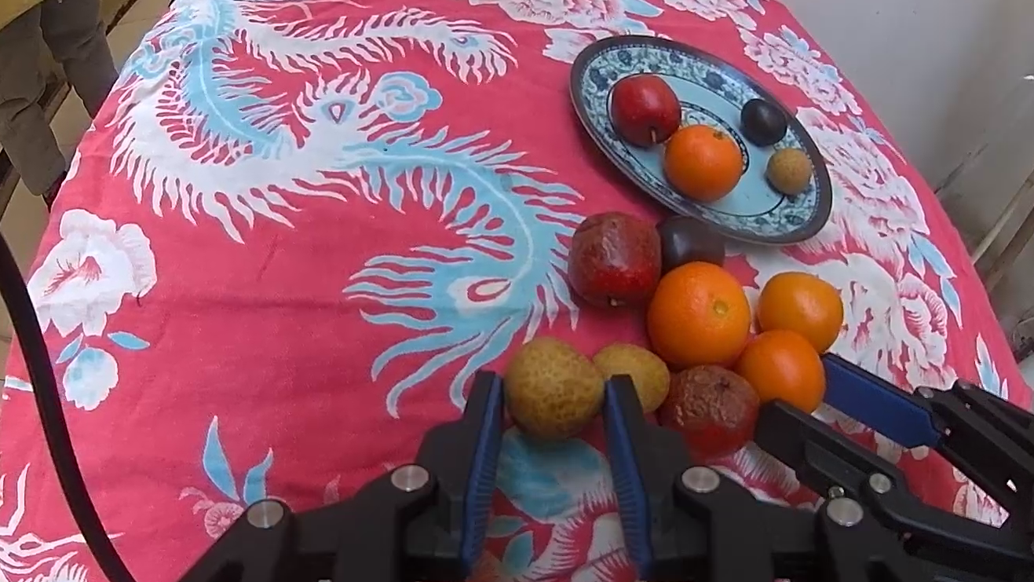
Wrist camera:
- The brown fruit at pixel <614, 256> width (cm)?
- About 2.9 cm.
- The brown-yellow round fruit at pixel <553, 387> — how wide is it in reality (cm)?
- About 2.4 cm.
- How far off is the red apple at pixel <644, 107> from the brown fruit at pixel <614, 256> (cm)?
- About 8.2 cm.
